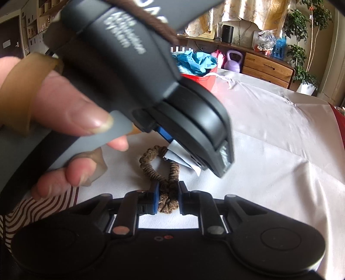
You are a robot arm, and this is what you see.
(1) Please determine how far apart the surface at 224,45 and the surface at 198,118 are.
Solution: 162.9 cm
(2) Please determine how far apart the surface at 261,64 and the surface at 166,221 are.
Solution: 159.4 cm
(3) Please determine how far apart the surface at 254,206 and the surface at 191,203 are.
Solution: 3.8 cm
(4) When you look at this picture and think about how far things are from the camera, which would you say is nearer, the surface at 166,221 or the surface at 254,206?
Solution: The surface at 254,206
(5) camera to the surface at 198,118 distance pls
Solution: 6.3 cm
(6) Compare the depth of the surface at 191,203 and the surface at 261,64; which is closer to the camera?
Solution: The surface at 191,203
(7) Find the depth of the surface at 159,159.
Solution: 19.7 cm
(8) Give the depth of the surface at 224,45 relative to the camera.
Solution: 126.4 cm
